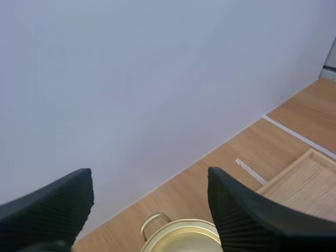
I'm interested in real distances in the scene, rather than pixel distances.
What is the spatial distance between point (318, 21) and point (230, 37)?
287 mm

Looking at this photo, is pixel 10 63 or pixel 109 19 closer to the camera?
pixel 10 63

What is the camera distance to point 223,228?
8.9 cm

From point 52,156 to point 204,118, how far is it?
284 mm

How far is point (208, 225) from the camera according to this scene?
32.6cm

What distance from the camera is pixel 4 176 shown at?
0.857ft

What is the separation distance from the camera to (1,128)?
0.750ft

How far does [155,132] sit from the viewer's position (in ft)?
1.221

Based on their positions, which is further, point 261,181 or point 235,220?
point 261,181

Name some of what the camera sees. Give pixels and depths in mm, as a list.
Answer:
- pot (181, 239): 325 mm

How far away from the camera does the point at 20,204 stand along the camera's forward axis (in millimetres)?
71

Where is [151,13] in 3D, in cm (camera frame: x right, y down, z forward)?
(-2.5, -13.8, 25.0)

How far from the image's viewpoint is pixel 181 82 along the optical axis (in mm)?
339

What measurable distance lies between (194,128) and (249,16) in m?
0.225

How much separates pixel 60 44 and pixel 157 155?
260mm

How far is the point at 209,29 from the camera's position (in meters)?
0.311

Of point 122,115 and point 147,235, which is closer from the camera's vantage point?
point 122,115

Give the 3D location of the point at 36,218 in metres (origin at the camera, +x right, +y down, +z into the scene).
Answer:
(-0.047, 0.033, 0.071)
